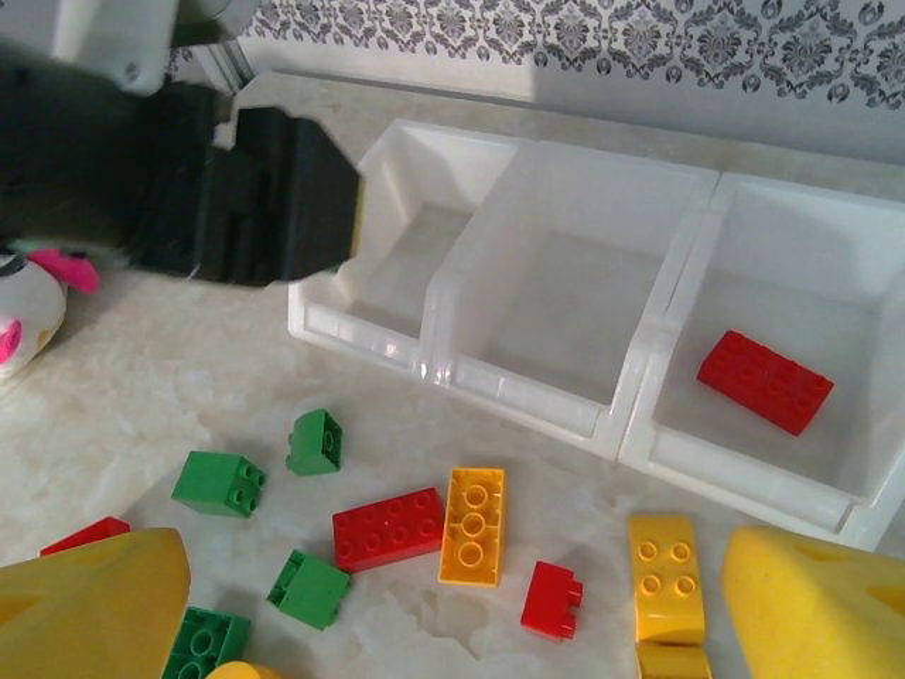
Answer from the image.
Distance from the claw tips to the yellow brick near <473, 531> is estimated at 22.9cm.
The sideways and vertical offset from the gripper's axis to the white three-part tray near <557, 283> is 7.8cm to the right and 6.5cm down.
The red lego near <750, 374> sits 28.5cm from the gripper's fingertips.
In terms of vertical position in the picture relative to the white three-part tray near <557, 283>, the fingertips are further down.
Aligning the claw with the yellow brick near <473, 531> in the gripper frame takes 1.1cm to the right and 15.7cm down.
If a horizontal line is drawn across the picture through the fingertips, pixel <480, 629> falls below it.
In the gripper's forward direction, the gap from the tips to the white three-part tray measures 32.0cm.
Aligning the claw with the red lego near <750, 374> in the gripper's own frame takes 17.2cm to the right and 8.2cm down.
